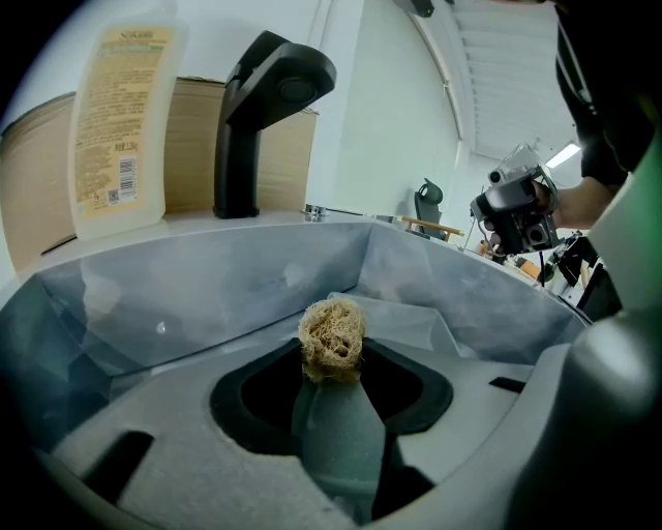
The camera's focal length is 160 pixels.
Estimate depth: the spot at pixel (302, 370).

3.6 inches, roughly.

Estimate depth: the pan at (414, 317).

7.9 inches, roughly.

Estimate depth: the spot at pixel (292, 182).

10.8 inches, roughly.

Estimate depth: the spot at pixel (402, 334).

7.7 inches, roughly.

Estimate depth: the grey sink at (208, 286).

4.7 inches, roughly.

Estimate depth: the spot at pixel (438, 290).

7.9 inches, roughly.

